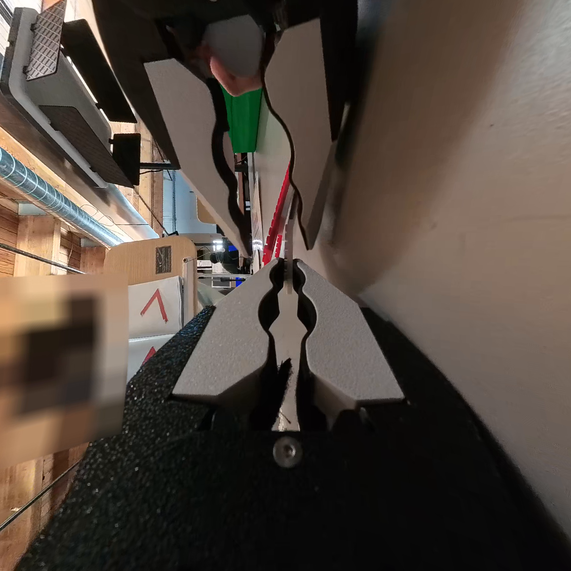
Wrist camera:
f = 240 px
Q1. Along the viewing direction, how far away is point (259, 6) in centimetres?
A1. 8.7

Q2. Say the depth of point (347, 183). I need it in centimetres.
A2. 12.3

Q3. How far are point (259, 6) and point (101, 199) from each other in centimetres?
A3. 476.3

